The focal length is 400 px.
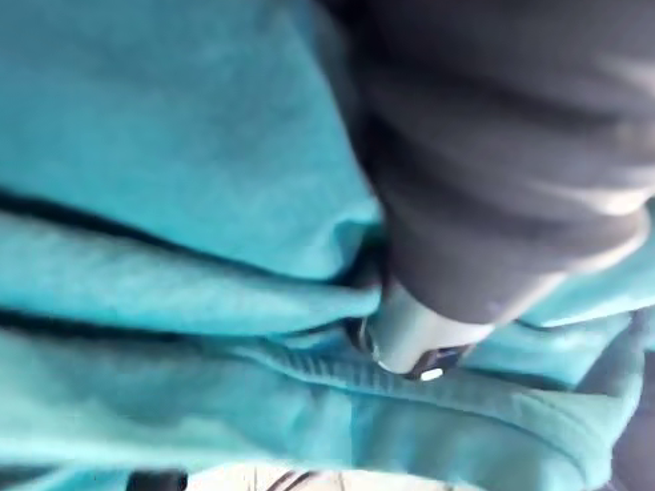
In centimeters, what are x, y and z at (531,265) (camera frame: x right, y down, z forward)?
(3.3, 0.3, 6.3)

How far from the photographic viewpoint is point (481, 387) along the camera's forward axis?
10.4 centimetres

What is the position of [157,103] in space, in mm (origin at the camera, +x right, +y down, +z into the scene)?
(-26, -22, 63)

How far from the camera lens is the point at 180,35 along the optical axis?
0.058m

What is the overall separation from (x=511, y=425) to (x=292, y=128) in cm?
9.3

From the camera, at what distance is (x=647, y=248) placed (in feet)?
0.274

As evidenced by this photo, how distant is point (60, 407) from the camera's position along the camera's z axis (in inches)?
2.87

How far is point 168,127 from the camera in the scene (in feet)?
0.212

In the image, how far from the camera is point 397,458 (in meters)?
0.104

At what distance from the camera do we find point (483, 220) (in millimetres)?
62

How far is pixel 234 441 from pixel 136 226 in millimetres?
51

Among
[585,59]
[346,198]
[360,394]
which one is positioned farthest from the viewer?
[360,394]

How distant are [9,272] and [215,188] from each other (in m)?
0.035

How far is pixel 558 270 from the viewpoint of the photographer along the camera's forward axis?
0.206 feet

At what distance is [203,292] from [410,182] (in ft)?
0.138

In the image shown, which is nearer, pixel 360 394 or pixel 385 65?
pixel 385 65

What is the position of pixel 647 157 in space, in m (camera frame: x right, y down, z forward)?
(0.043, -0.012, 0.052)

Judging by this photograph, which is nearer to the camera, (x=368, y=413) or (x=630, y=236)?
(x=630, y=236)

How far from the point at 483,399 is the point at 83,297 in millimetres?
94

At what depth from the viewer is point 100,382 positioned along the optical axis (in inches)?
3.00

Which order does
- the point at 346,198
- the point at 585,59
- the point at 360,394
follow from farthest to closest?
the point at 360,394, the point at 346,198, the point at 585,59

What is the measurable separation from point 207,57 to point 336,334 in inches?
2.43
